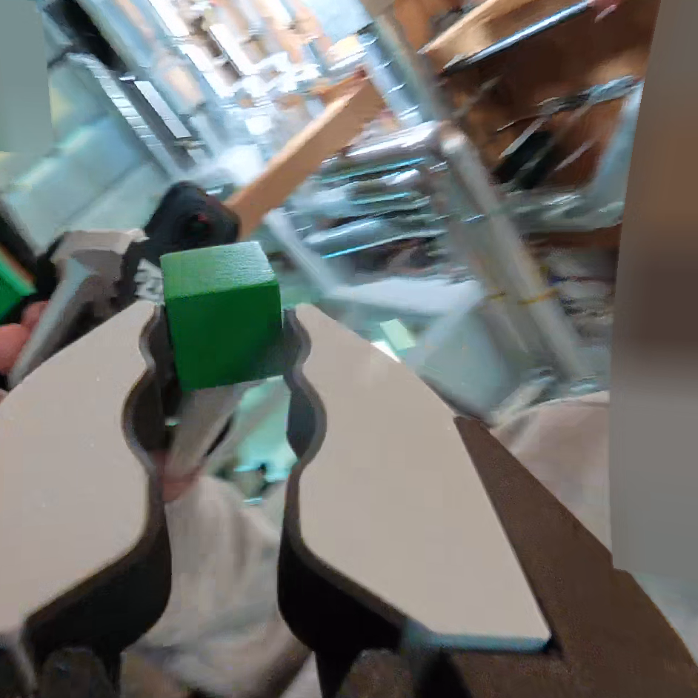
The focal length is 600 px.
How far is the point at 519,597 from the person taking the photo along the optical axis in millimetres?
71

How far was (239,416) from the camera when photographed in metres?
4.272

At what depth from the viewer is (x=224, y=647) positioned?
35.0cm

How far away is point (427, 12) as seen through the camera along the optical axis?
3.425 meters

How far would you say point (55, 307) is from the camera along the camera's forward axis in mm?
175

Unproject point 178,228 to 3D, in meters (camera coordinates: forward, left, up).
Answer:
(0.299, 0.091, 0.062)

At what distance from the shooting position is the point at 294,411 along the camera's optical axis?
0.337 ft

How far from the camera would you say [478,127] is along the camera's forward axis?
366.9cm

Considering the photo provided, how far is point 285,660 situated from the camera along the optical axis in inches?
14.72

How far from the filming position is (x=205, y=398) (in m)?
0.209
